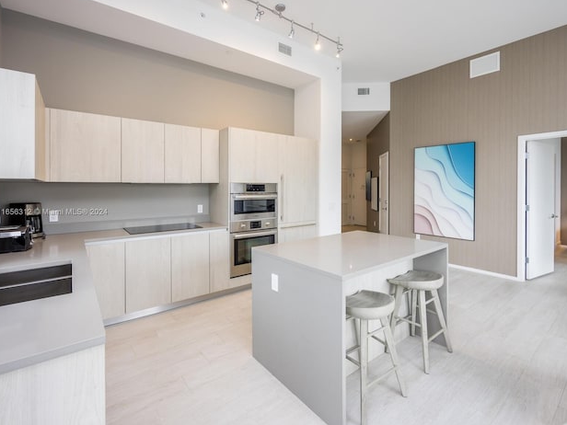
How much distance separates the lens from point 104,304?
2.84m

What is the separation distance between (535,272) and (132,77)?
597cm

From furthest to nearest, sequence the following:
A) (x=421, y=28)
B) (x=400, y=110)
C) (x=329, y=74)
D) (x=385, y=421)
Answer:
1. (x=400, y=110)
2. (x=329, y=74)
3. (x=421, y=28)
4. (x=385, y=421)

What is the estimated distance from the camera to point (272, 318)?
2.12 metres

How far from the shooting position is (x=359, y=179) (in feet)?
32.9

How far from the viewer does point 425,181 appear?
203 inches

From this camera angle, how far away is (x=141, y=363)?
7.58 feet

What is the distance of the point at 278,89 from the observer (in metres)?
4.81

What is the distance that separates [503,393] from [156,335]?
2.74 m

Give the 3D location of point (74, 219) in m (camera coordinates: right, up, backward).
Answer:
(-2.20, -0.07, -3.13)

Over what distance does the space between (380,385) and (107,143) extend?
319cm

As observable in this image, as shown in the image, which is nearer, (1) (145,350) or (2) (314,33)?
(1) (145,350)

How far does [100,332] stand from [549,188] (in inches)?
233

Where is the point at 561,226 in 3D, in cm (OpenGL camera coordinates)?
(617, -32, -658)

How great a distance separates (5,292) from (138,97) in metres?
2.71

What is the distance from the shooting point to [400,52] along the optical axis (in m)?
4.47

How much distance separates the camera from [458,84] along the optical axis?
15.5 ft

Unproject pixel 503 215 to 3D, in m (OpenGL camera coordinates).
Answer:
(3.23, -0.05, -4.34)

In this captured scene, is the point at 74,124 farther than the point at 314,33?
No

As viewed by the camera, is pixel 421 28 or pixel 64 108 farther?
pixel 421 28

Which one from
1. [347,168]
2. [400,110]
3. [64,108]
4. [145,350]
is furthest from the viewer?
[347,168]

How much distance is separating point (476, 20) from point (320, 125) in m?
2.26

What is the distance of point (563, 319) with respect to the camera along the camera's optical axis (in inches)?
117
